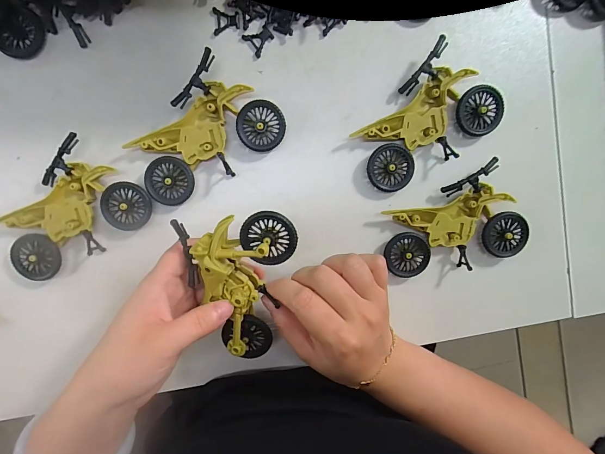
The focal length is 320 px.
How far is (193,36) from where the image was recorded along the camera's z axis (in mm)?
253

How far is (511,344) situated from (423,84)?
1211 millimetres

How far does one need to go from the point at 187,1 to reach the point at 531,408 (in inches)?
17.00

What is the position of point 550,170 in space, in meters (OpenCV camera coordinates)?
(0.219, -0.050, 0.286)

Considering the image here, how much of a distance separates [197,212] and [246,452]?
0.623ft

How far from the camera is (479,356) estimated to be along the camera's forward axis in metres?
1.20

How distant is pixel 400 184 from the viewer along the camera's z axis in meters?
0.27

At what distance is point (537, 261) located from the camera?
12.68 inches

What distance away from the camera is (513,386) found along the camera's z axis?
116.0 cm

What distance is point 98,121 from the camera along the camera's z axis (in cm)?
26.0

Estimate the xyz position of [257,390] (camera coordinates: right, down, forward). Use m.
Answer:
(-0.039, 0.140, 0.277)

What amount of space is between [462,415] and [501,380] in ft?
3.87

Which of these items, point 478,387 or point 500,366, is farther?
point 500,366

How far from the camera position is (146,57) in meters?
0.26

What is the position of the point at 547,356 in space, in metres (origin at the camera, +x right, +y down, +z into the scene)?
(0.871, 0.460, 1.155)

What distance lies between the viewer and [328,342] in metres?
0.20

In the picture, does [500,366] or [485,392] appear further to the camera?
[500,366]

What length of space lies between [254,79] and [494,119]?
0.20 metres

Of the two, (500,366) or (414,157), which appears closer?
(414,157)

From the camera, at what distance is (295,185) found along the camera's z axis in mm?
271

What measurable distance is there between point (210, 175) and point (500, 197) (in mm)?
239
